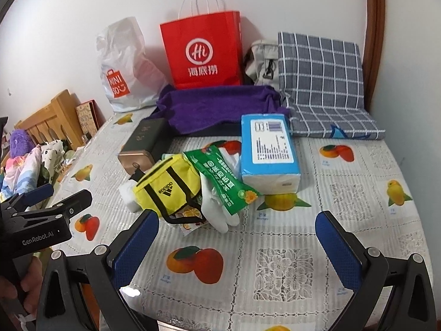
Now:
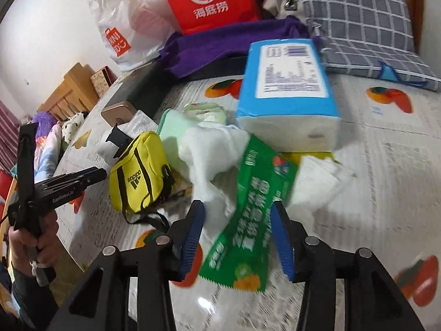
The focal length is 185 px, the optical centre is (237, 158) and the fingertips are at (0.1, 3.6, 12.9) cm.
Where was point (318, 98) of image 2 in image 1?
[288, 163]
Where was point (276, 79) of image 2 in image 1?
[263, 150]
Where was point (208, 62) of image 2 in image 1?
[207, 125]
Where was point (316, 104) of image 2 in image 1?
[287, 167]
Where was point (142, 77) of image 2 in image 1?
[155, 131]
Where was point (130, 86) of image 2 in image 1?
[145, 137]
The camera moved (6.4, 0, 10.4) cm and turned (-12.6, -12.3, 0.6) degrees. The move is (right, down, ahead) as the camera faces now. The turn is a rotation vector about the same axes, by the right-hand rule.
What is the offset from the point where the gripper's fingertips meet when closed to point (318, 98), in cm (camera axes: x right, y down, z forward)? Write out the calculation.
In image 1: (288, 163)
Lens distortion: too large to triangulate
Depth by eye ≈ 14.1 cm
Right of the camera ≈ 6.9 cm
Down from the camera ≈ -5.1 cm
Offset = (right, down, depth) - fingertips = (6.9, -5.1, 14.1) - (0.1, 3.6, 12.9) = (6.8, -8.7, 1.2) cm
Would the fingertips close on that exact spot? no
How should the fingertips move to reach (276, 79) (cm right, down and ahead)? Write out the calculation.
In image 1: (263, 150)
Lens distortion: too large to triangulate
Depth by eye ≈ 16.5 cm
Right of the camera ≈ 3.8 cm
Down from the camera ≈ -7.6 cm
Offset = (right, down, depth) - fingertips = (3.8, -7.6, 16.5) - (0.1, 3.6, 12.9) = (3.7, -11.2, 3.6) cm
Would the fingertips close on that exact spot? no
